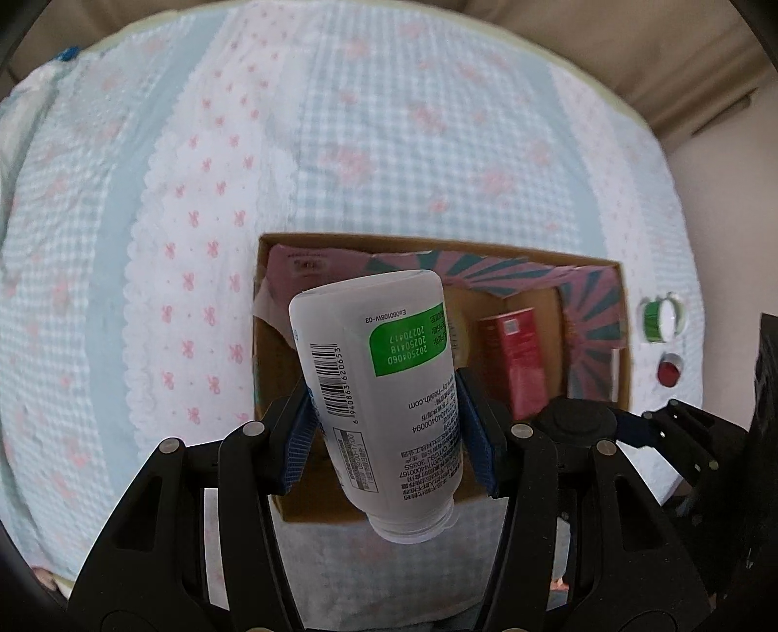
### With the camera at the origin and axes x right, y down, z forward, what are the coordinates of the green label in inches?
[0.2, 0.5, 3.3]

